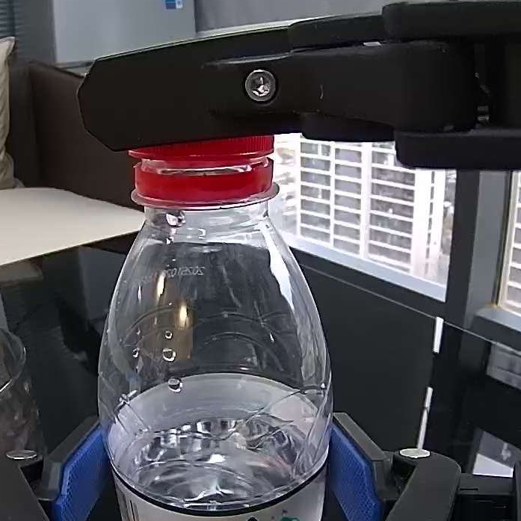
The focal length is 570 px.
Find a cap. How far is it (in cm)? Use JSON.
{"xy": [199, 163], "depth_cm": 11.4}
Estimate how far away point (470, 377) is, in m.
0.356
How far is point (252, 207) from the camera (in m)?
0.122
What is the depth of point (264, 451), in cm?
12.1
